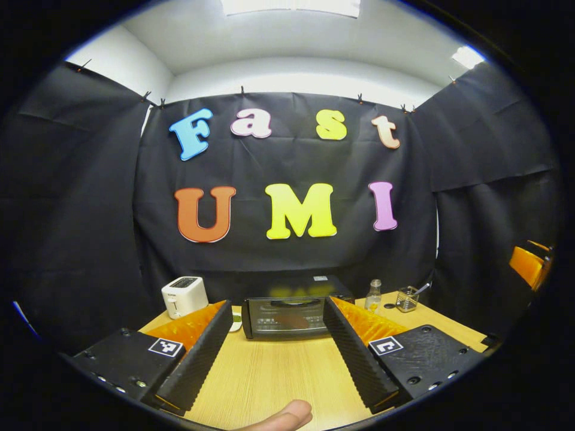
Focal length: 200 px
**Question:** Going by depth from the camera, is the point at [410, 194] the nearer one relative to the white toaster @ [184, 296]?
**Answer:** nope

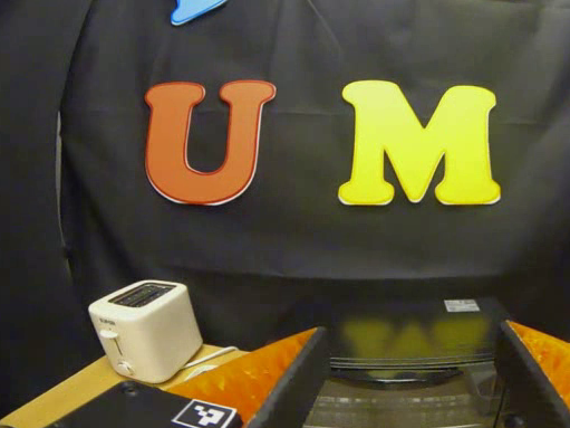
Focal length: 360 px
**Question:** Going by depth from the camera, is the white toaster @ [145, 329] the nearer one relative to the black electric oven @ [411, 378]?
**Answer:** nope

